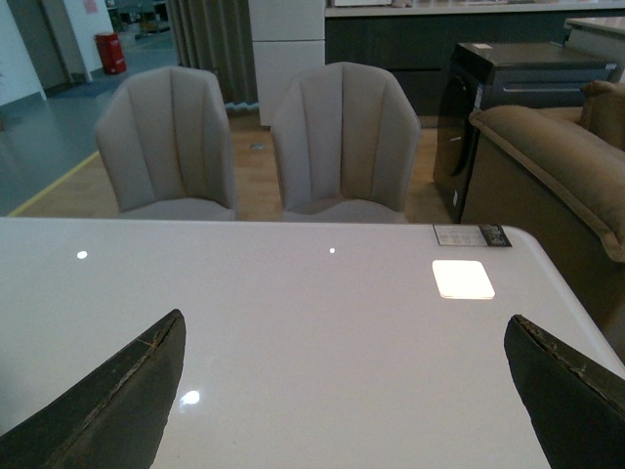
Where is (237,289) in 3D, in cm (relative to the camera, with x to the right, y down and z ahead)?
(-12.7, 8.6, 66.3)

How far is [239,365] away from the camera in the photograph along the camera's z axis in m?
0.525

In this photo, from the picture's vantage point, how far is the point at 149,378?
8.1 centimetres

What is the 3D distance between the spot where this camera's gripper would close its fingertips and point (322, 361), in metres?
0.454

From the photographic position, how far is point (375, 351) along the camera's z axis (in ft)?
1.789

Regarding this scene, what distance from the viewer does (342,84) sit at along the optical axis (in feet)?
3.754

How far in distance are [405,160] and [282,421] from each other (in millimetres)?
869

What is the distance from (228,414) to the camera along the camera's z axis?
463 mm

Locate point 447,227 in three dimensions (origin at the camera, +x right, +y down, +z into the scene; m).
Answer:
(0.284, -0.025, 0.816)

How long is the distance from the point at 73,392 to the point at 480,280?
2.259 ft

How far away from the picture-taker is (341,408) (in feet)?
1.542

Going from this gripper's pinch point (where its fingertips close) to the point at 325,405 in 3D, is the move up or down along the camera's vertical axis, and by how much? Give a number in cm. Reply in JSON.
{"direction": "down", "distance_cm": 18.1}

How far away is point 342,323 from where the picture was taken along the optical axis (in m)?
0.590

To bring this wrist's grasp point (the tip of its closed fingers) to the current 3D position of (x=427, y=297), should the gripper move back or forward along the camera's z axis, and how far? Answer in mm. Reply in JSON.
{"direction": "forward", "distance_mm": 538}

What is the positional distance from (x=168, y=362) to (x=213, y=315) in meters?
0.543

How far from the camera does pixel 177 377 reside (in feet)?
0.311

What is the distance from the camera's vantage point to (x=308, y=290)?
2.157 feet

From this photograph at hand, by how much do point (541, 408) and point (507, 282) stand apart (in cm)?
64.8

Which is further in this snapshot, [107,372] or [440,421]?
[440,421]

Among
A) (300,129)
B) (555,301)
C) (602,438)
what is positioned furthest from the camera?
(300,129)

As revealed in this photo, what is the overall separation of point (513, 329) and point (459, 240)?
0.720 meters

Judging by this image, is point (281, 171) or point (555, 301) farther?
point (281, 171)

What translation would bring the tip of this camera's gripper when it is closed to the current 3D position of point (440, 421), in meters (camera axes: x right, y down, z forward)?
(0.143, 0.192, 0.354)

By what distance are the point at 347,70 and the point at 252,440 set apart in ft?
3.321

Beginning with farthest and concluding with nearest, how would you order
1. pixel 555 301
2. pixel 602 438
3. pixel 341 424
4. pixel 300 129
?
pixel 300 129
pixel 555 301
pixel 341 424
pixel 602 438

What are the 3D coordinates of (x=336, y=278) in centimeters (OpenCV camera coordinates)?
(4.1, 7.0, 68.1)
